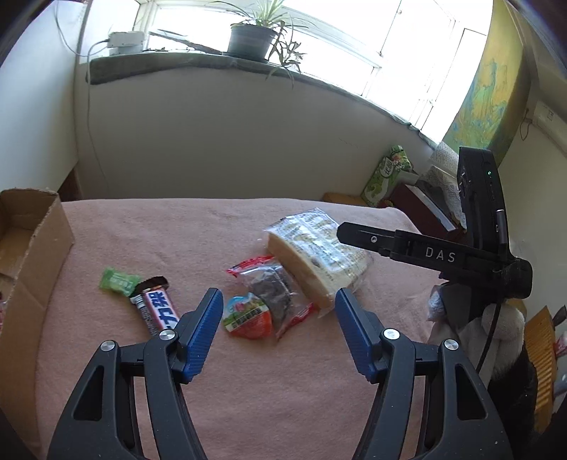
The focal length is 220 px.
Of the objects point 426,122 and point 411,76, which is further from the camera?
point 426,122

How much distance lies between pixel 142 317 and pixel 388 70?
2003 mm

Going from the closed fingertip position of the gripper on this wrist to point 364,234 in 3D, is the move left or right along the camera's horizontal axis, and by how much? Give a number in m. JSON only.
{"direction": "right", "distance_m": 0.068}

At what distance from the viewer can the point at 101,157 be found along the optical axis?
0.461 metres

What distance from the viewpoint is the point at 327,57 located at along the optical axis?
42.73 inches

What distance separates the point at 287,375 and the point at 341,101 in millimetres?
767

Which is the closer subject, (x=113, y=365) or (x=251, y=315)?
(x=113, y=365)

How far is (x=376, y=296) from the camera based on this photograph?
0.827 feet

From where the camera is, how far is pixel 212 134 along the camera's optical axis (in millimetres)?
573

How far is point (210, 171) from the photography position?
2.159 feet

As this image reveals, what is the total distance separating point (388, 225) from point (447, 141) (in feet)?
3.229

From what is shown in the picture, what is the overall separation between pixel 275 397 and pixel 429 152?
4.217 ft

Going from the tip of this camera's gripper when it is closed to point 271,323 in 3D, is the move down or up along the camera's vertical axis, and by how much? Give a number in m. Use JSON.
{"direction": "down", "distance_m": 0.043}

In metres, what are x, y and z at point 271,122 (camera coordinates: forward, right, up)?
(0.610, -0.025, 0.349)

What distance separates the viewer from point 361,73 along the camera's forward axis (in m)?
1.221

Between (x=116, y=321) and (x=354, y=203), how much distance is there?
0.972 meters

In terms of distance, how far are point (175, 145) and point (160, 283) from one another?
0.526 meters

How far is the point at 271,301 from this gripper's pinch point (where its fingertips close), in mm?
62

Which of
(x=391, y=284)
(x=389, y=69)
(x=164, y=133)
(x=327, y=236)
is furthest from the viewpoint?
(x=389, y=69)

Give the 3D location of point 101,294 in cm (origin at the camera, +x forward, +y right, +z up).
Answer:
(15.0, -16.9, -5.7)

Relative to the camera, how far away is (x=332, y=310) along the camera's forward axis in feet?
0.725

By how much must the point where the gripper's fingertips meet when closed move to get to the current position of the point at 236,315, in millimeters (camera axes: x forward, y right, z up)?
(48, -37, -36)

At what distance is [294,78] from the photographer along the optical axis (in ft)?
1.719

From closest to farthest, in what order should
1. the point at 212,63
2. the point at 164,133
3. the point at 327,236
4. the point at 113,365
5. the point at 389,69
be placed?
the point at 113,365, the point at 327,236, the point at 212,63, the point at 164,133, the point at 389,69

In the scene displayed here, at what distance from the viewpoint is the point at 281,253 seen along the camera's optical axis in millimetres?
240

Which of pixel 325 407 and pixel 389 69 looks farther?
pixel 389 69

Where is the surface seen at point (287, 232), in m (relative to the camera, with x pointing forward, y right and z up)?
(0.238, 0.008, 0.003)
